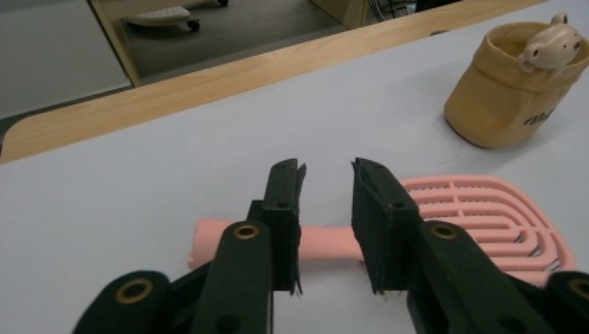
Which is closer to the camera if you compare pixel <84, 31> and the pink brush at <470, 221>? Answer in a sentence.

Of pixel <84, 31> and the pink brush at <470, 221>, the camera is closer to the pink brush at <470, 221>.

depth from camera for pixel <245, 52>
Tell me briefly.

Pixel <245, 52> has a depth from the camera of 154.6cm.

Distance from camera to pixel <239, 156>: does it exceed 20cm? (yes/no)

yes

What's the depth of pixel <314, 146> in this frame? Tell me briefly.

The camera is separated from pixel <314, 146> by 26.6cm.

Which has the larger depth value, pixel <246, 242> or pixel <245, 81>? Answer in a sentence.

Of pixel <246, 242> and pixel <245, 81>, the camera is farther from pixel <245, 81>.

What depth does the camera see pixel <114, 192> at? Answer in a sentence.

From where the picture was taken, pixel <114, 192> is about 23.6cm away.

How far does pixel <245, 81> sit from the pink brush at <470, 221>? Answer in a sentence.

The real-world distance between the pink brush at <470, 221> and pixel <245, 81> is approximately 28.5cm.

